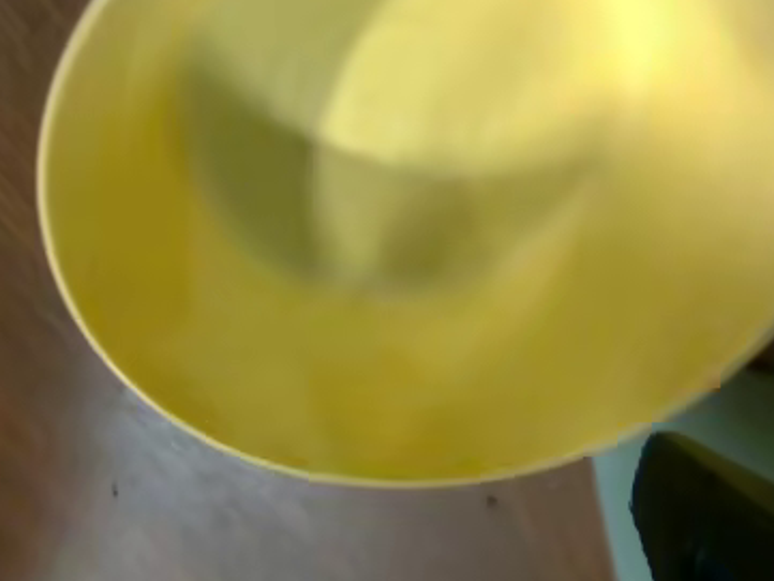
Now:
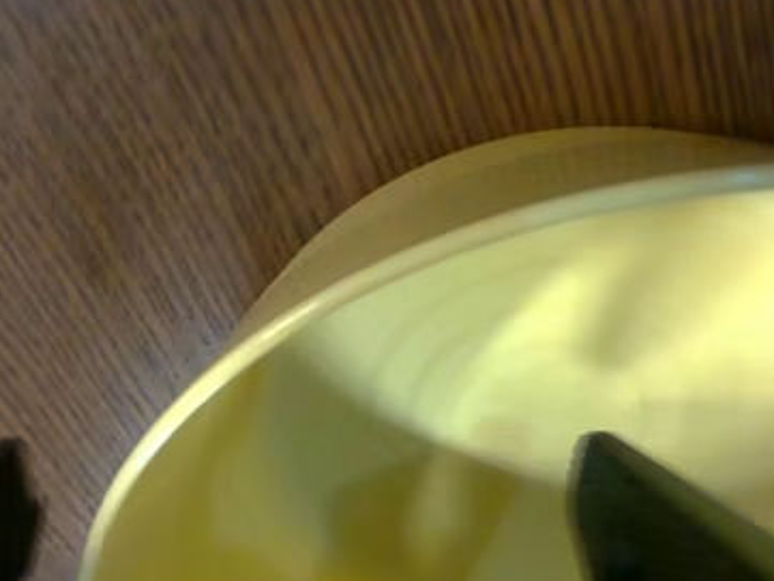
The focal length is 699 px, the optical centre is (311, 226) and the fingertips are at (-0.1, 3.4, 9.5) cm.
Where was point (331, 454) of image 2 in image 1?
[260, 183]
